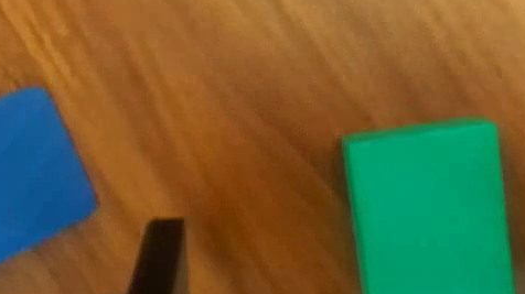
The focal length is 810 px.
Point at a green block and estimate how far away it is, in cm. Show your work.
Position in the image: (421, 169)
Edges: (362, 285), (510, 268)
Size in pixels = √((510 - 362)² + (285 - 268)²) = 149 px
Real size ≈ 2.8 cm
Depth = focal length × real size / size in pixels = 810 × 2.8 / 149 = 15.2 cm
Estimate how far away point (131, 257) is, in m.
0.17
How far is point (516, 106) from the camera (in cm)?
17.0
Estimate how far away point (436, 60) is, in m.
0.17
